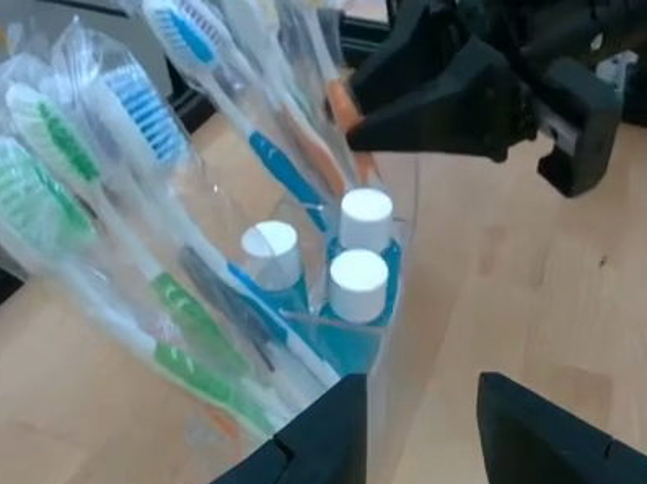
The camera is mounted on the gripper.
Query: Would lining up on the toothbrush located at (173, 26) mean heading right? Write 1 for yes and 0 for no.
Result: 0
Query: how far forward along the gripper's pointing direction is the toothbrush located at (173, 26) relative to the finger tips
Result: 10.0 cm.
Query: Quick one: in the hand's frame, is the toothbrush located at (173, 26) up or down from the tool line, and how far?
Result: 8.1 cm up.
